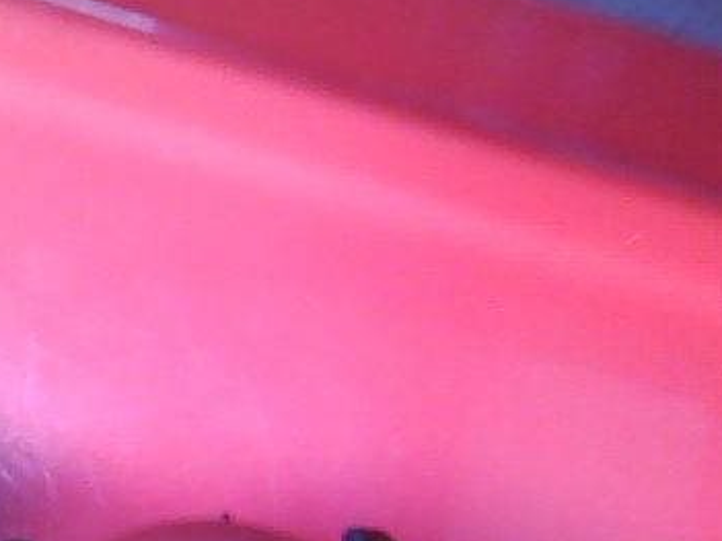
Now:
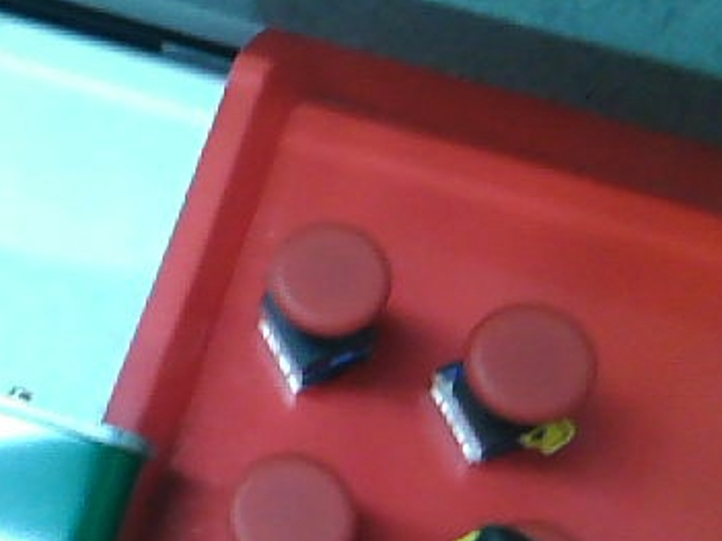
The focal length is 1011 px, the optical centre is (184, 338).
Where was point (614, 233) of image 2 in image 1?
[437, 222]
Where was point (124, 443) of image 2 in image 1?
out of view
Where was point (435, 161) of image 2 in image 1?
[62, 62]
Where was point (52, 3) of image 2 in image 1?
out of view
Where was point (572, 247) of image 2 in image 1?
[353, 255]
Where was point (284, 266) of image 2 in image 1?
out of view
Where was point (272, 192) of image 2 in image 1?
out of view
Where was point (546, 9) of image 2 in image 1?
out of view
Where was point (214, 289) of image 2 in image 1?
out of view
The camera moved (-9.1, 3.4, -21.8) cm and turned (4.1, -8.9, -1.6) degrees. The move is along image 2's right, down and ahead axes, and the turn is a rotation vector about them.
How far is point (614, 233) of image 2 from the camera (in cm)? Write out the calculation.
In image 1: (437, 222)
Lens distortion: small
With the camera's turn undone = (437, 222) rotated by (-4.1, 8.9, 1.6) degrees = (613, 300)
Shift in y = 300 − 233 = 67 px
Pixels from centre = 300 − 338 = -38 px
Depth = (focal length × move down − pixels from centre × move ahead) ÷ shift = (1011 × 3.4 − (-38) × (-21.8)) ÷ 67 = (3437.4 − 828.4) ÷ 67 = 2609 ÷ 67 = 38.9 cm
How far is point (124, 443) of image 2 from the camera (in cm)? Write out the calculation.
In image 1: out of view, so can't triangulate
Estimated depth ≈ 30.4 cm
